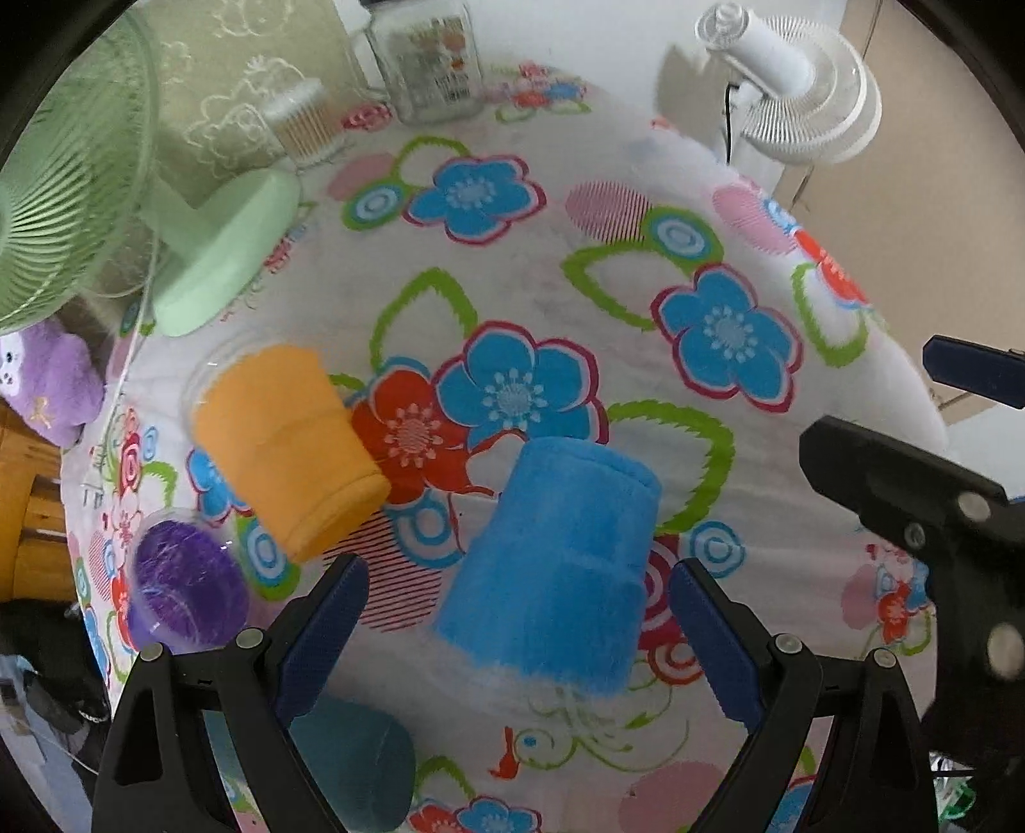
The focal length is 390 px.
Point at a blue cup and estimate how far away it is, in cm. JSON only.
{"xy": [546, 597], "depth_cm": 9.7}
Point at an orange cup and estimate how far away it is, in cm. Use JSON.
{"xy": [272, 423], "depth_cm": 12.3}
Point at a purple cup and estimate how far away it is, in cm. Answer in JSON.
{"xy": [204, 617], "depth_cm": 13.0}
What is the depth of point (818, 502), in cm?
14.8
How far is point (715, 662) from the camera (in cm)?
7.7
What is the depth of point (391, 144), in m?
0.237
